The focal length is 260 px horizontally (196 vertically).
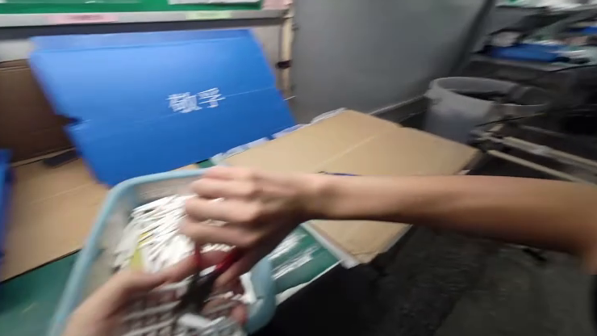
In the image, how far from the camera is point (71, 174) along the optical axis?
0.51m

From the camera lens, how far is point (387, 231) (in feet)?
1.56

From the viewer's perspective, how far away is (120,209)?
0.40 meters

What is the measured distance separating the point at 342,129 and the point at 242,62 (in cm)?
36.5

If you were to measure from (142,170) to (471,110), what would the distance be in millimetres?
1807

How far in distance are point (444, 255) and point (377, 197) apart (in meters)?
1.52

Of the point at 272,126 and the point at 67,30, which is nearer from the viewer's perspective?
the point at 67,30

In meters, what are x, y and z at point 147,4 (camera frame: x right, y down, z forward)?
(-0.319, -0.454, 0.435)

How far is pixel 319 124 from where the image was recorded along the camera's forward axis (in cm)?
73.6

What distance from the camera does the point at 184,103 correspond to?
0.54 meters

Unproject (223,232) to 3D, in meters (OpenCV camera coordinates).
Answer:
(-0.060, 0.065, 0.217)

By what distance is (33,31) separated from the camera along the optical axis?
36.8 centimetres

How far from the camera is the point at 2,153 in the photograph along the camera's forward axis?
467 millimetres

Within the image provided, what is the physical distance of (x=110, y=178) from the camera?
50.9cm

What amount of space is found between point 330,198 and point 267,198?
0.06 m

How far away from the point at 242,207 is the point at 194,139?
0.42m

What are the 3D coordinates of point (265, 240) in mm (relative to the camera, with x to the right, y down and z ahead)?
(-30, 80, 245)

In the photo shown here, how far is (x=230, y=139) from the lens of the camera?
620 mm

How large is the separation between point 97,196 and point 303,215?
461 mm
